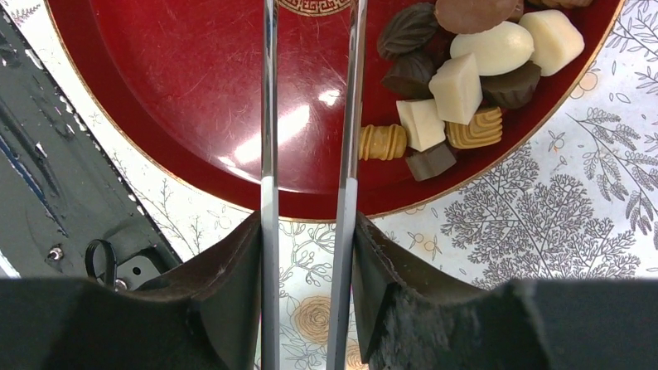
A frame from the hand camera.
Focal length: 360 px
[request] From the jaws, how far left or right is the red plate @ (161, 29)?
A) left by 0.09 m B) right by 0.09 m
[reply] A
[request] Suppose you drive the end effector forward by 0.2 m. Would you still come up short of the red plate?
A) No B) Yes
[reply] A
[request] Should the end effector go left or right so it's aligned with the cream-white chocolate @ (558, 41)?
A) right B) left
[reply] A
